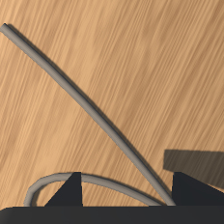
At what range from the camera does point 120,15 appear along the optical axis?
0.718ft

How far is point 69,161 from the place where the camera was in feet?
0.769

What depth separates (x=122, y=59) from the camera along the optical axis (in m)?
0.225

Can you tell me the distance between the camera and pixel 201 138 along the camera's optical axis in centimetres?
24.4

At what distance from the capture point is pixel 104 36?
22.0 centimetres

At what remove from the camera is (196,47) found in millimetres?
230

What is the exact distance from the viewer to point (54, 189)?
0.237 m

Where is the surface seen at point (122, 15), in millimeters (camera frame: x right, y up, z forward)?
(6, 68, 219)

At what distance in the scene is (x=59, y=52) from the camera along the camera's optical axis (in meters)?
0.218

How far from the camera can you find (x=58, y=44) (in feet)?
0.713
